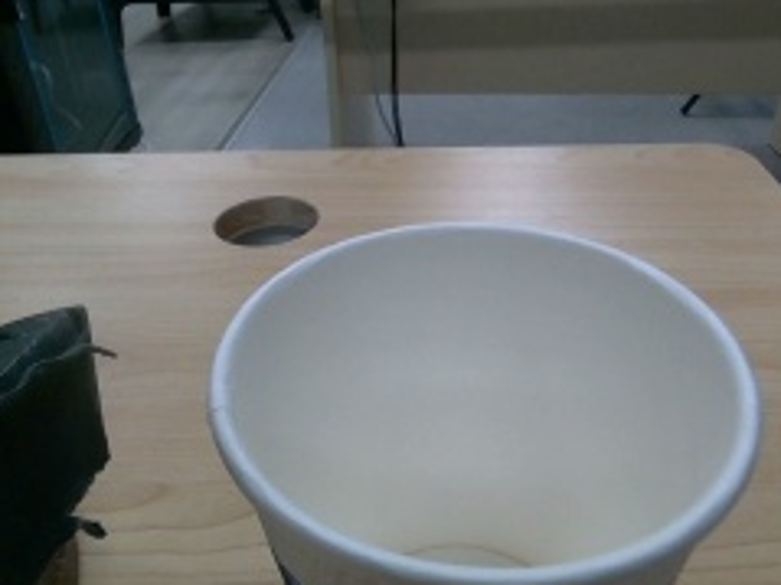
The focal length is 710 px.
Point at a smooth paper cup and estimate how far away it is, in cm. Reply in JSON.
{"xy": [485, 439], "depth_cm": 15.6}
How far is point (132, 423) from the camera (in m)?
0.228
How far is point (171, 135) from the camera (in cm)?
219.2
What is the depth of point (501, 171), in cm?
37.4
